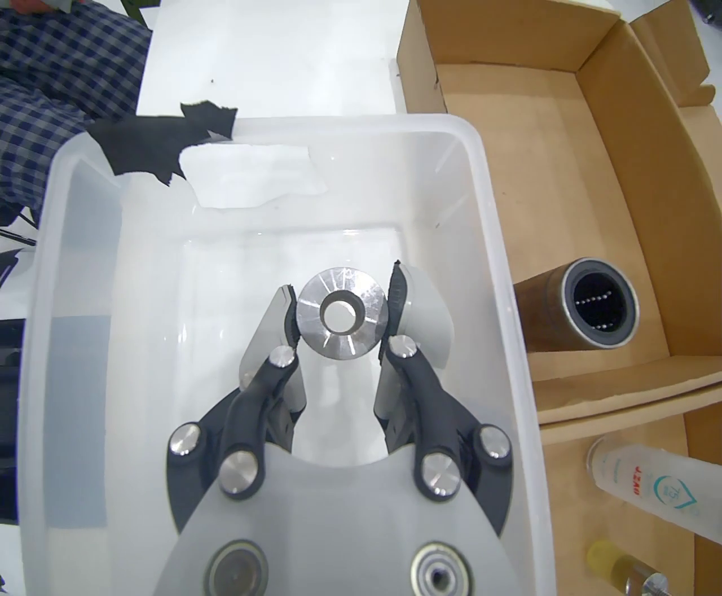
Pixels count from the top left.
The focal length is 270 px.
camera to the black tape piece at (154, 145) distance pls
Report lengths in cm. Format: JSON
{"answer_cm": 12.1}

